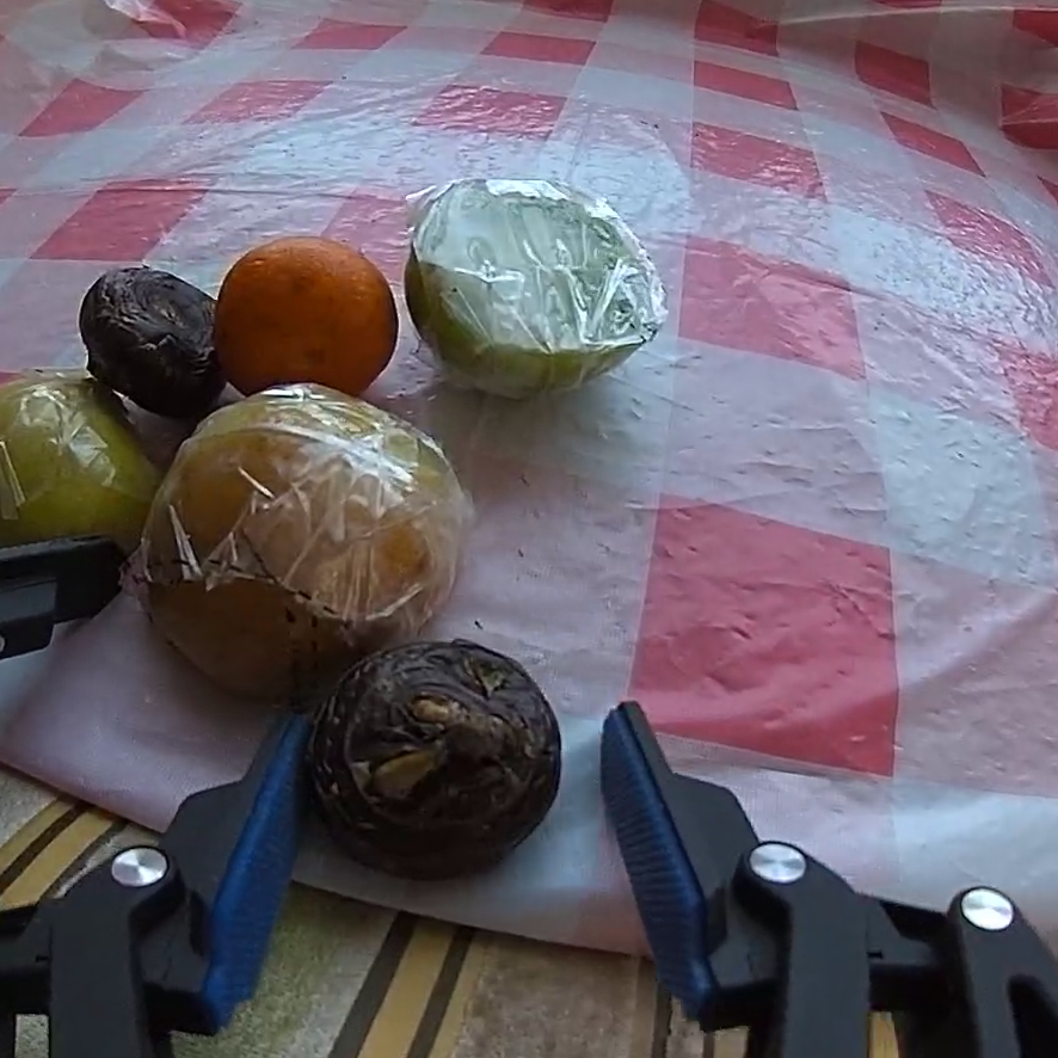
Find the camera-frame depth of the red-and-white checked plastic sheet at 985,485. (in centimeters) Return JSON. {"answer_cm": 16.1}
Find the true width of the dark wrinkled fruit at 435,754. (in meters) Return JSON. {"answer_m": 0.039}
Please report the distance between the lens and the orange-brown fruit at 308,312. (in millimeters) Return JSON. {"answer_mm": 148}
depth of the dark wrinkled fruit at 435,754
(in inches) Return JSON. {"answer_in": 4.1}
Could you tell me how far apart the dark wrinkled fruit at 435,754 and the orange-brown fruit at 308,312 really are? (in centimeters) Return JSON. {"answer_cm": 9.5}
